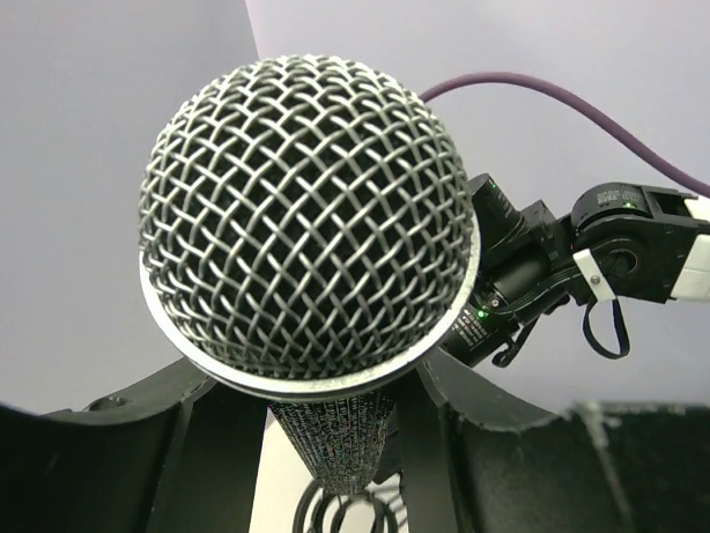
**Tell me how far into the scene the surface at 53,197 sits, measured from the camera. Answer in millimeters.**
~527mm

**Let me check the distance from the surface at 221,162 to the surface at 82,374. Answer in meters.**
~0.627m

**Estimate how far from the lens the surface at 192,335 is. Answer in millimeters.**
~79mm

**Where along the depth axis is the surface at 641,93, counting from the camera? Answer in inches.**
~21.7in

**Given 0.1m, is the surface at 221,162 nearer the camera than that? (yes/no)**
yes

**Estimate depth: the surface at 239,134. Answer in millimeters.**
~70mm

